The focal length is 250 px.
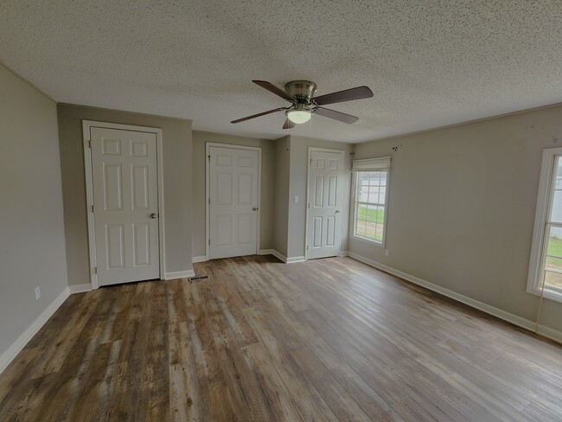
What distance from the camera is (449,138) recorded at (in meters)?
3.42

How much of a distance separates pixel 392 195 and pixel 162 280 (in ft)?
12.7

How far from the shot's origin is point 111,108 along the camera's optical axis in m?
3.12

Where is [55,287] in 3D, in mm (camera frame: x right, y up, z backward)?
(-2497, -848, -2812)

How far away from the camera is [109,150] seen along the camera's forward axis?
10.5 feet

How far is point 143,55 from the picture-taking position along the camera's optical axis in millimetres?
1797

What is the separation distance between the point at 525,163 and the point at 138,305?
4526mm

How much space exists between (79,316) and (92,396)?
1.30 metres

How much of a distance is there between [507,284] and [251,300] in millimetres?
2953

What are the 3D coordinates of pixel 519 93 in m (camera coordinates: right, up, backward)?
(2.11, 1.04, -2.24)

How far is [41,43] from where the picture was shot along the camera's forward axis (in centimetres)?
168

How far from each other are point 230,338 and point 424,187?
131 inches

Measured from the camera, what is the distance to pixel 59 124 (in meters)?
2.97

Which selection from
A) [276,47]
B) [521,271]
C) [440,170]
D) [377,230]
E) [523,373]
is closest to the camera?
[276,47]

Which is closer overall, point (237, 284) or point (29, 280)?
point (29, 280)

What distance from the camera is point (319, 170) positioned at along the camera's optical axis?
478cm

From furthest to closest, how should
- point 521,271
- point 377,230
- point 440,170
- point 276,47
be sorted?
point 377,230, point 440,170, point 521,271, point 276,47

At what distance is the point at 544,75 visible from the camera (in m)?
1.89

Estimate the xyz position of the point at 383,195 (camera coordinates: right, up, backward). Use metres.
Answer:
(1.82, 0.27, -4.50)

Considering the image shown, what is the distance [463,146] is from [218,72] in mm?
3117

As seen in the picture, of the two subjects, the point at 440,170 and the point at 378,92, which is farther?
the point at 440,170

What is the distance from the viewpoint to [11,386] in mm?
1730

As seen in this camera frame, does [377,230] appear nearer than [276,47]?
No
